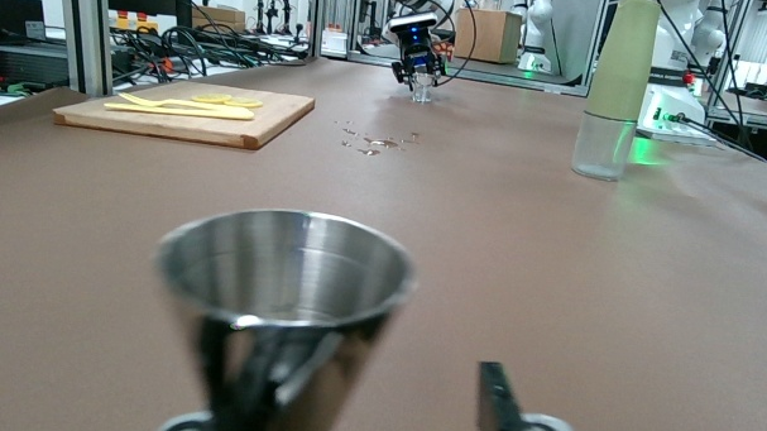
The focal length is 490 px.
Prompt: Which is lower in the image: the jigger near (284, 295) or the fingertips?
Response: the fingertips

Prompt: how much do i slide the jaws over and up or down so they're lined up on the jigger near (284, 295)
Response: 1.8 cm to the left / 4.4 cm up

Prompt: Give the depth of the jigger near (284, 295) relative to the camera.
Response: roughly 11.3 cm

